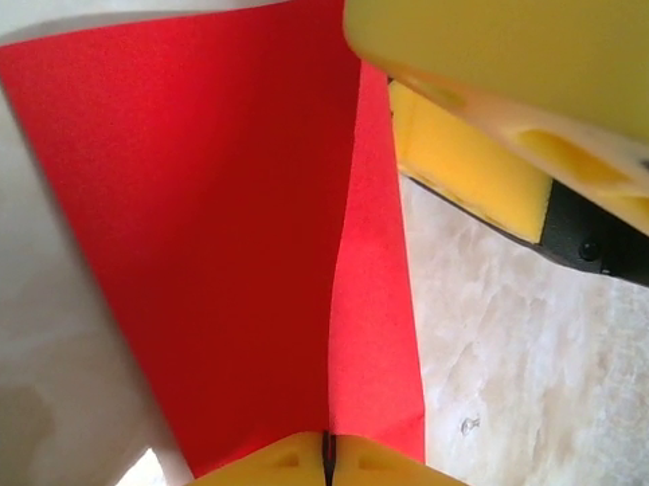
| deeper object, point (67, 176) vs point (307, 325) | Point (307, 325). |
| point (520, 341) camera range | 21.9 cm. |
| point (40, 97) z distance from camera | 8.0 cm. |
